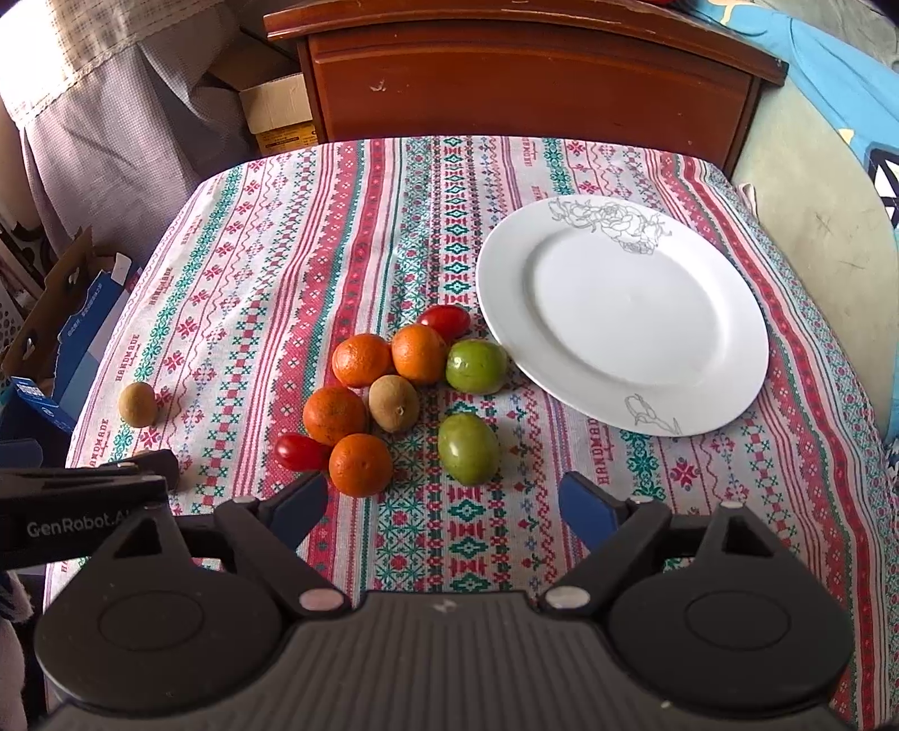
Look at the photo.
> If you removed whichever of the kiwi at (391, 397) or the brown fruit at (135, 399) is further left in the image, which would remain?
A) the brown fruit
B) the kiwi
B
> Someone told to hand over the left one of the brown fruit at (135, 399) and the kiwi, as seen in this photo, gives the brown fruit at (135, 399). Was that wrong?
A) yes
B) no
B
